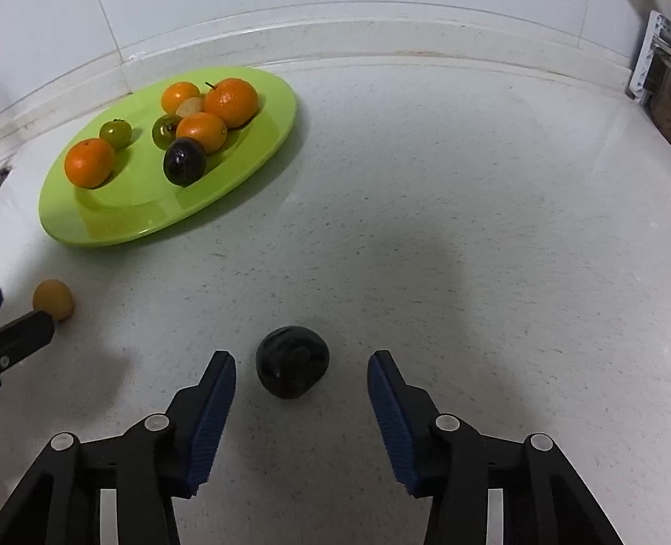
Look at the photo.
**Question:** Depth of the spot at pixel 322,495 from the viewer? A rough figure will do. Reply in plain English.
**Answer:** 11 cm.

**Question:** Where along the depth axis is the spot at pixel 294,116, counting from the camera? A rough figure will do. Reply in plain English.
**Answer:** Looks like 21 cm.

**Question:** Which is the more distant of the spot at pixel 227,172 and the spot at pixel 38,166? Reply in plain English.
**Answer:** It would be the spot at pixel 38,166.

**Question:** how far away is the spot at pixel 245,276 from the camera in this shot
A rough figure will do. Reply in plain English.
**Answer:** The camera is 16 cm from the spot at pixel 245,276.

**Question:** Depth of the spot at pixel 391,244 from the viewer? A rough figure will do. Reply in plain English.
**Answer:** Maybe 17 cm.

